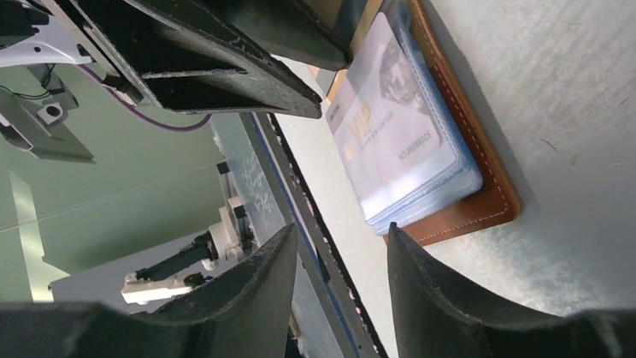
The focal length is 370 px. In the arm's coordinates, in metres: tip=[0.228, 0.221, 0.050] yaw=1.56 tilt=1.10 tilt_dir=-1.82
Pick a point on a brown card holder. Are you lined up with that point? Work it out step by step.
Brown card holder: at (489, 208)
Going straight down, the gripper lands at: (402, 209)
Offset right in the image ≈ 0.035 m
Offset up in the image ≈ 0.025 m
Image right, in the arm's axes = (cos(yaw), sin(yaw)) = (cos(1.56), sin(1.56)) = (0.011, 1.000)
Image up, in the arm's axes = (-sin(yaw), cos(yaw)) = (-1.000, 0.011)
Move = offset right * image right + offset up * image up = 0.035 * (0.011, 1.000) + 0.025 * (-1.000, 0.011) = (-0.025, 0.035) m
Goal = tip + move = (0.228, 0.221) + (-0.025, 0.035) = (0.203, 0.256) m
Length of the move = sqrt((-0.025)^2 + 0.035^2) = 0.043 m
Lined up (within 0.02 m)? 0.043 >= 0.02, so no
